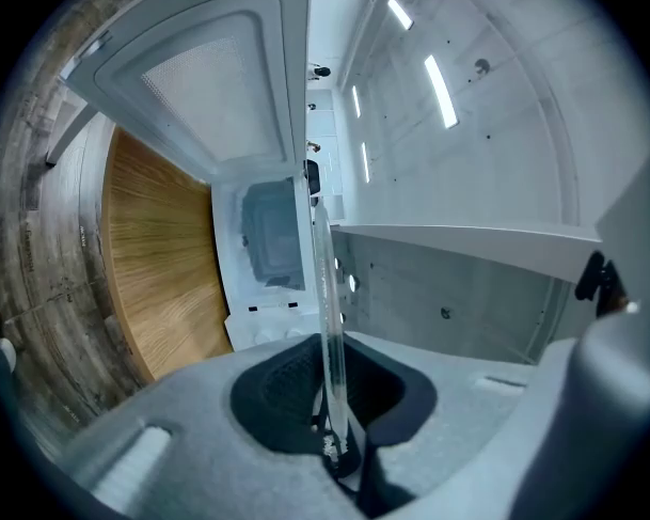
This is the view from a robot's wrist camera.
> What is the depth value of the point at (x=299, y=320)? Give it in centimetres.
36.4
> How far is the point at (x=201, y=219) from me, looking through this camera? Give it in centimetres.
32.1
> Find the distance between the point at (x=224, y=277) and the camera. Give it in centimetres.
36.3
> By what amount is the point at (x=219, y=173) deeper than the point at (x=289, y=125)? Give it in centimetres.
10.8
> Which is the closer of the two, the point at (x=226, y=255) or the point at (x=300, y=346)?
point at (x=300, y=346)
